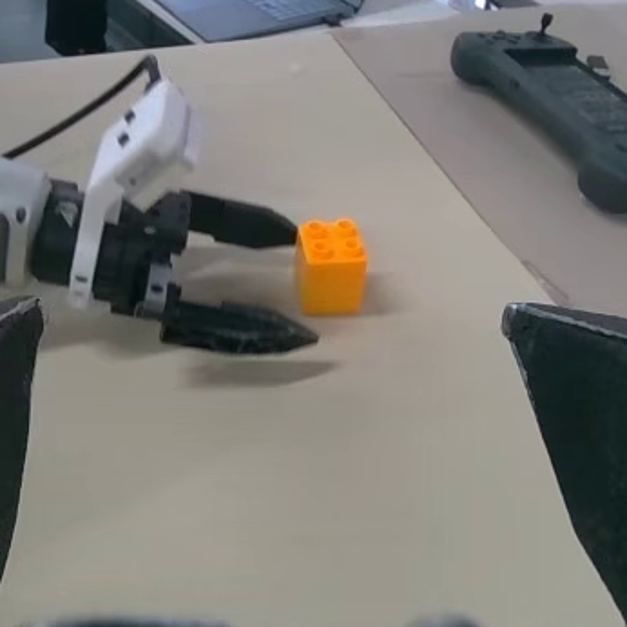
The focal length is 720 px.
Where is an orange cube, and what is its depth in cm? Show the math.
Position in the image: (334, 265)
Edge pixels: (331, 221), (331, 314)
Size in the image = 314 - 221 = 93 px
Real size ≈ 4.7 cm
Distance from the camera = focal length * real size / size in the image = 720 * 4.7 / 93 = 36.4 cm
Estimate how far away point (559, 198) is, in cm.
45.7
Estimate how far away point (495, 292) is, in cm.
38.8
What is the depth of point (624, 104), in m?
0.504
